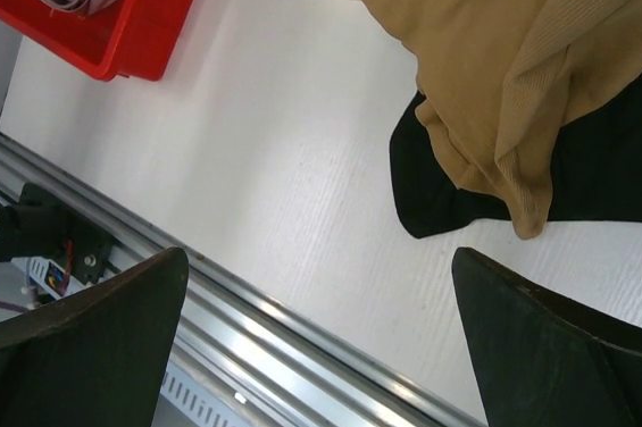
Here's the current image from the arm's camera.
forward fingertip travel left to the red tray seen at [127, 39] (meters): 0.320
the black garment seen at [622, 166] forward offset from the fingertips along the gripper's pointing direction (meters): 0.098
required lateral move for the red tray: left
